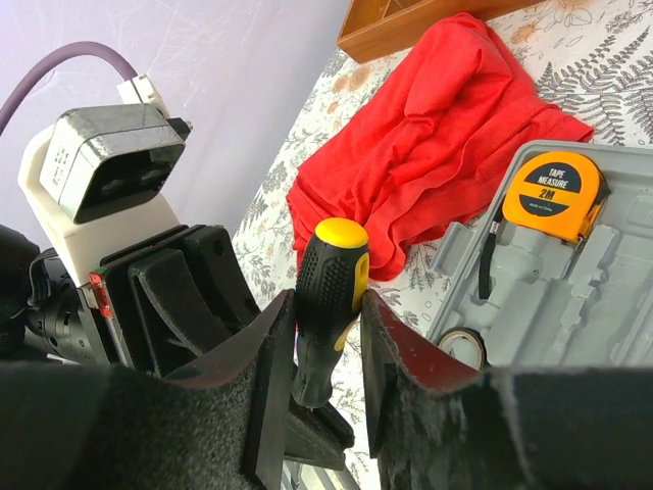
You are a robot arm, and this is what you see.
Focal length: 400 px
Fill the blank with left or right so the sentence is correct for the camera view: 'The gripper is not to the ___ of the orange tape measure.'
right
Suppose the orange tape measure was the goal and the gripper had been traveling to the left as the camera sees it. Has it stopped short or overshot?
overshot
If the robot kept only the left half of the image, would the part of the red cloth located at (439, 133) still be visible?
no
